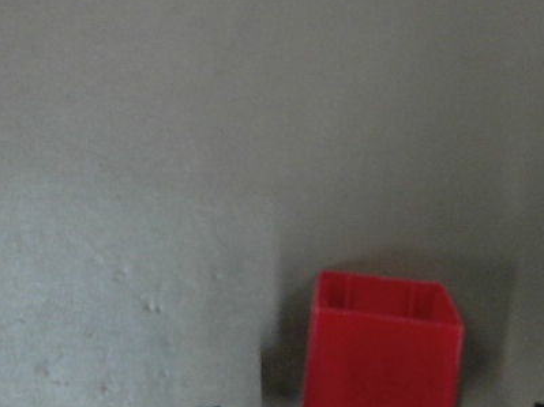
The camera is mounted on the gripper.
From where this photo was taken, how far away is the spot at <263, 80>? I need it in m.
0.155 m
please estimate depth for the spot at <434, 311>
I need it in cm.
13.9 cm
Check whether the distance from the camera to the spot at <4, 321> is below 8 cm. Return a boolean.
false
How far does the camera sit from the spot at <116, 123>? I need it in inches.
6.3 in
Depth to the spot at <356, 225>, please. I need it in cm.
15.7 cm
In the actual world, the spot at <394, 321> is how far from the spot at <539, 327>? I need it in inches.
2.0 in
